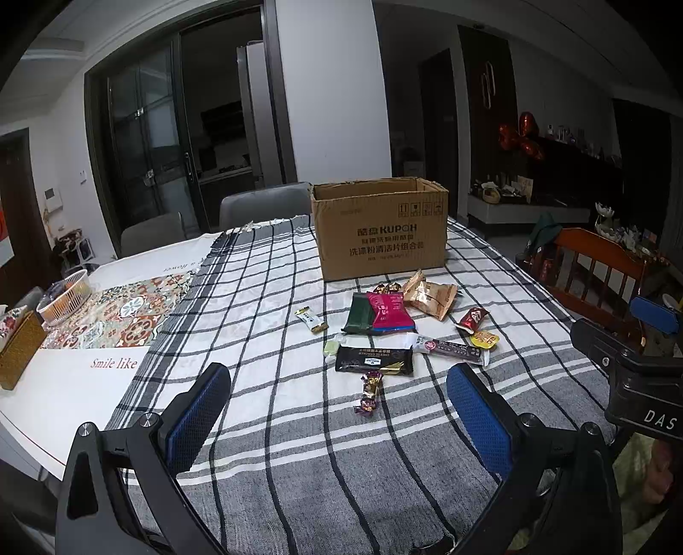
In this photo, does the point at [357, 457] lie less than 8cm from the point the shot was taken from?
No.
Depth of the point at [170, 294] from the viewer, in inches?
The depth is 20.3in.
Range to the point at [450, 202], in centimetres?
287.9cm from the camera.
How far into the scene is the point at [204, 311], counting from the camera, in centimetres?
About 43.8cm from the camera.
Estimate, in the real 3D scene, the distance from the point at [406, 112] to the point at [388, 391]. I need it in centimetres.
Looks like 397.0cm.
